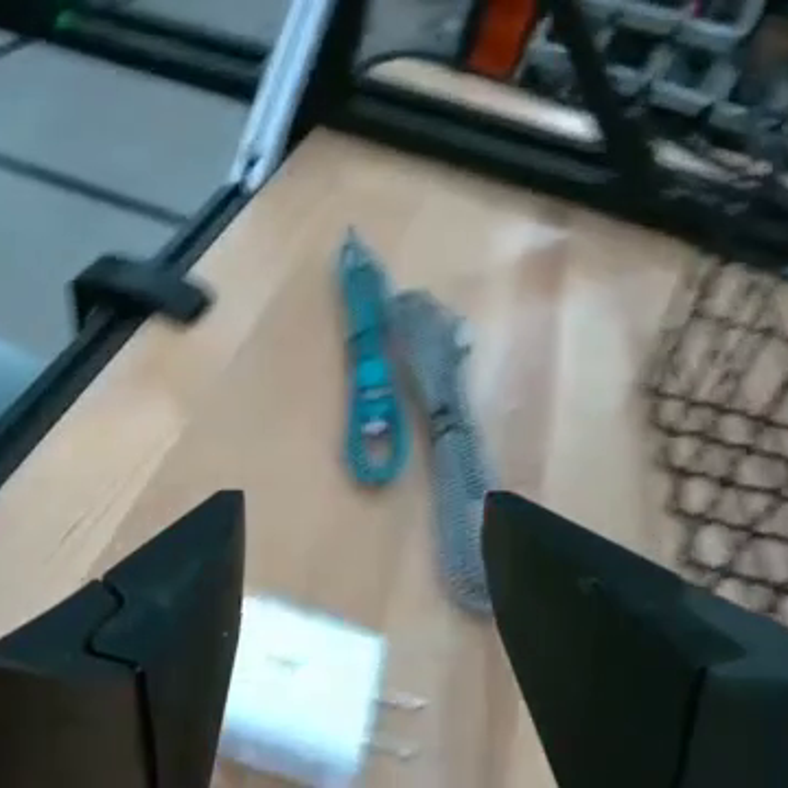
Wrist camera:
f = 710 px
How far apart sideways are the gripper tips and the block seen at column 303, row 684, and in what direction in millimeters?
=> Left 9 millimetres
what depth is the block seen at column 303, row 684 at
[millimeters]
=> 182 millimetres
